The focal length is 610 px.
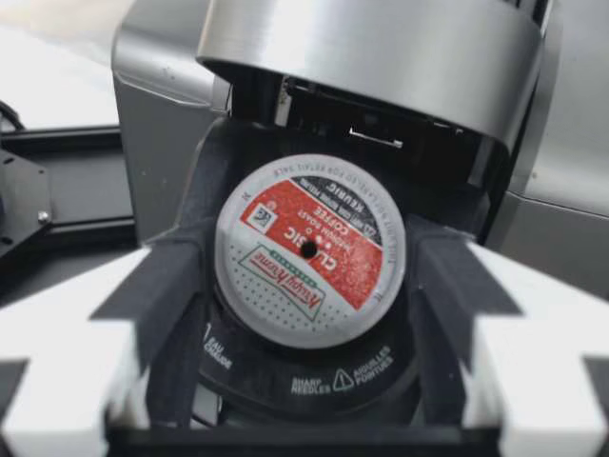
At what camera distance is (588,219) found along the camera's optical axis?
234mm

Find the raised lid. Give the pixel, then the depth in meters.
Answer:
(381, 57), 0.147 meters

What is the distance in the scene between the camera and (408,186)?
192mm

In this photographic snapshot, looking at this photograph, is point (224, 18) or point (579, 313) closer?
point (579, 313)

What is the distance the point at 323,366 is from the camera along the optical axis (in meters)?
0.185

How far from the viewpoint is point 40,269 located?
539 mm

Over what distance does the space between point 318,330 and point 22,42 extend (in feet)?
2.910

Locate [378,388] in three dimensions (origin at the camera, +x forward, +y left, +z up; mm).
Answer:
(184, -23, -46)

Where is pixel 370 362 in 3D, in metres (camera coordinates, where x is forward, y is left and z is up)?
(0.185, -0.021, -0.038)

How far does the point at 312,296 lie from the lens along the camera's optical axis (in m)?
0.121

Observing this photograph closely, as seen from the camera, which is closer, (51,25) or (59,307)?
(59,307)

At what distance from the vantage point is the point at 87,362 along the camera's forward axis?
0.210 feet

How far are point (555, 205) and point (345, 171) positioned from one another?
142mm

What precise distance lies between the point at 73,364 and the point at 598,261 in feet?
0.761

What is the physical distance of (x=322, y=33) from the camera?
0.149 m

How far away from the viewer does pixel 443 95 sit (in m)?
0.151

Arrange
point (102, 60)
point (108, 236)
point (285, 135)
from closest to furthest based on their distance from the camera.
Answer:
point (285, 135)
point (108, 236)
point (102, 60)

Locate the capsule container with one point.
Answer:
(314, 386)

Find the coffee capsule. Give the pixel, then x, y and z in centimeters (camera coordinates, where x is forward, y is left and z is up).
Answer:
(309,249), at (12.2, -0.2, -0.3)
